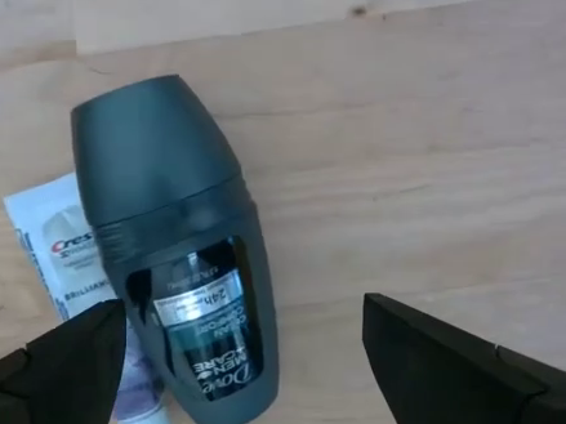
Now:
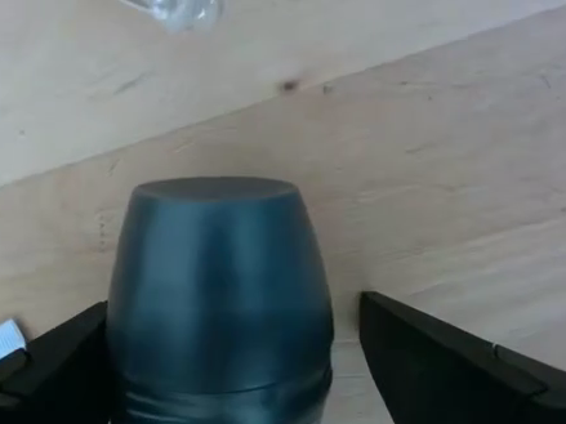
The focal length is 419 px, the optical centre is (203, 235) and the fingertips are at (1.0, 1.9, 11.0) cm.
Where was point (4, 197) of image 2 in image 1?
[120, 60]
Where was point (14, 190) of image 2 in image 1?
[131, 55]
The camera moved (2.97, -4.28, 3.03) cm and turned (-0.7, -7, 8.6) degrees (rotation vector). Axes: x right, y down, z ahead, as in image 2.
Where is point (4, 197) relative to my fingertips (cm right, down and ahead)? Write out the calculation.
Same point in image 1: (120, 60)
Lens distortion: small
With the camera's turn undone = (120, 60) rotated by (0.7, 7, -8.6) degrees = (147, 68)
Disparity in x = 147 - 4 = 143 px
Pixels from centre = 147 - 203 = -56 px
Depth = (focal length × move right - pixels from centre × move ahead) / disparity = (419 × 2.97 - (-56) × 3.03) / 143 = (1244.43 - (-169.68)) / 143 = 1414.11 / 143 = 9.9 cm
Right of the camera = (x - centre x) × depth / focal length = (4 - 203) × 9.9 / 419 = -4.7 cm
Down from the camera = (y - centre y) × depth / focal length = (197 - 235) × 9.9 / 419 = -0.9 cm
Offset = (right, down, depth) - fingertips = (-4.7, -0.9, 9.9) - (1.0, 1.9, 11.0) = (-5.7, -2.8, -1.1) cm
If I closed now, would that point be between the fingertips? no
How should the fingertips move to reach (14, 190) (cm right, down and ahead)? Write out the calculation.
Same point in image 1: (131, 55)
Lens distortion: small
With the camera's turn undone = (131, 55) rotated by (0.7, 7, -8.6) degrees = (156, 61)
Disparity in x = 156 - 14 = 142 px
Pixels from centre = 156 - 203 = -47 px
Depth = (focal length × move right - pixels from centre × move ahead) / disparity = (419 × 2.97 - (-47) × 3.03) / 142 = (1244.43 - (-142.41)) / 142 = 1386.84 / 142 = 9.8 cm
Right of the camera = (x - centre x) × depth / focal length = (14 - 203) × 9.8 / 419 = -4.4 cm
Down from the camera = (y - centre y) × depth / focal length = (190 - 235) × 9.8 / 419 = -1.1 cm
Offset = (right, down, depth) - fingertips = (-4.4, -1.1, 9.8) - (1.0, 1.9, 11.0) = (-5.4, -3.0, -1.2) cm
If I closed now, would that point be between the fingertips? no
